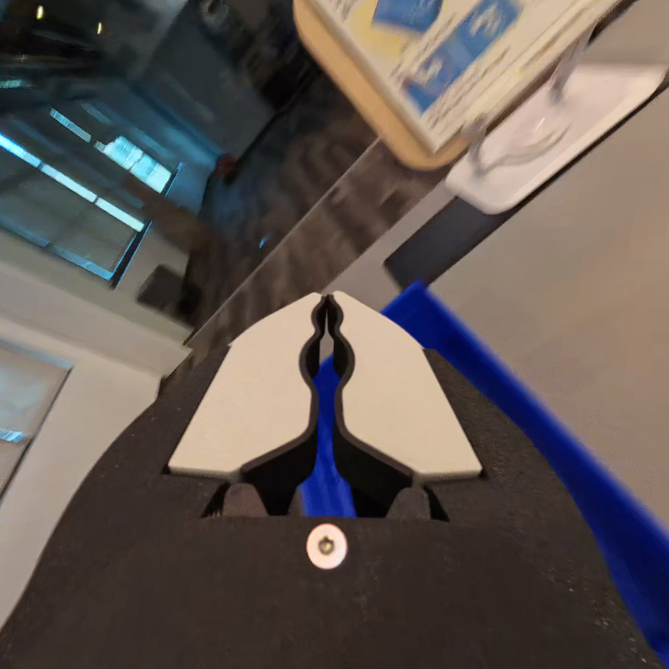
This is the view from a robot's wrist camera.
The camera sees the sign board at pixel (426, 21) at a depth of 12 in.
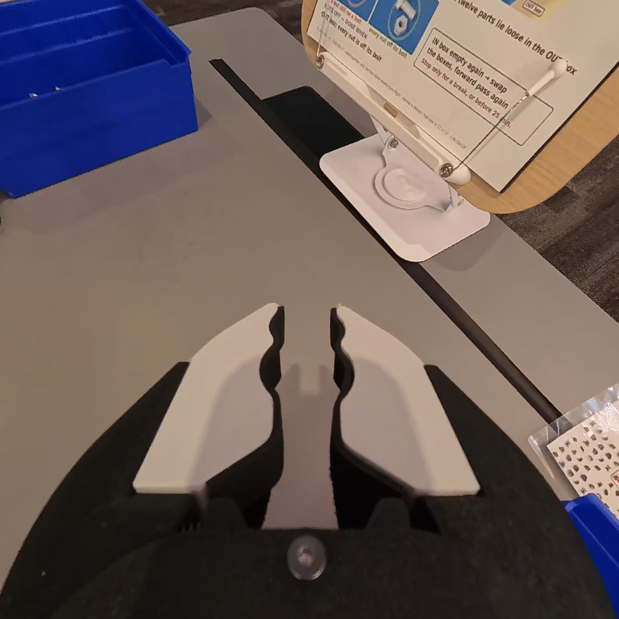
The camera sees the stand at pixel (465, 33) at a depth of 11 in.
